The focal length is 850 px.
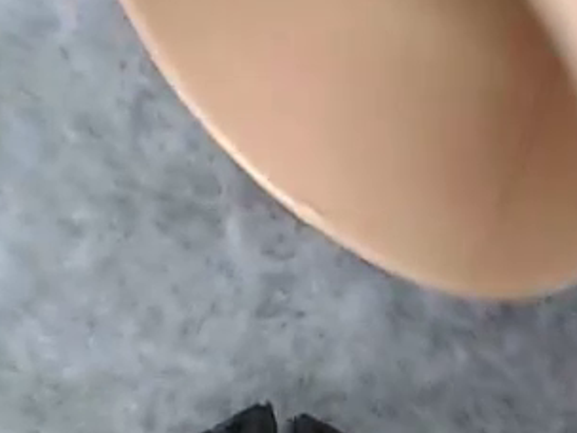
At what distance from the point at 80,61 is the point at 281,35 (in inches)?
1.25

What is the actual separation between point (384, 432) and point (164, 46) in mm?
72

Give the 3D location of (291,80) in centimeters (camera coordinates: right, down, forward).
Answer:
(0.1, -2.1, 13.9)

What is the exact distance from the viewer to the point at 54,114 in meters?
0.137

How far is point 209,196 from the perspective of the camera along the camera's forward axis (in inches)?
5.57

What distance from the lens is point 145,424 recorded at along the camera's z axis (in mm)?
134

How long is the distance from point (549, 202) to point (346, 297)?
45 millimetres

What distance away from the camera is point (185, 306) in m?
0.138

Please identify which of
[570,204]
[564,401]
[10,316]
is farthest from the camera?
[564,401]

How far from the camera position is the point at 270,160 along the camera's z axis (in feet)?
0.453

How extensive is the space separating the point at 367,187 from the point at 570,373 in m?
0.054

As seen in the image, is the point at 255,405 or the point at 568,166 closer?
the point at 568,166

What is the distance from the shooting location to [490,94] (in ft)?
0.430

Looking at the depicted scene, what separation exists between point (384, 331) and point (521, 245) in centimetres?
3.8

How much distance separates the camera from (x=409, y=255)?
0.431ft

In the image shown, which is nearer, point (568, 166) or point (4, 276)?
point (568, 166)

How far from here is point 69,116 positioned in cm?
13.8

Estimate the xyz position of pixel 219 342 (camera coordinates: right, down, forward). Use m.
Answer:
(-0.011, 0.020, 0.138)

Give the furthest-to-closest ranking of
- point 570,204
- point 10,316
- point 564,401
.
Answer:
point 564,401 → point 10,316 → point 570,204

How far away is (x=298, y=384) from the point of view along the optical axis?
0.460 ft

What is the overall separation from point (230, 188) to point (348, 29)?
3.2cm

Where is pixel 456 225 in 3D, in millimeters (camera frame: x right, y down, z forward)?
(25, 1, 128)

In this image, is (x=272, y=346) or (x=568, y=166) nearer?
(x=568, y=166)
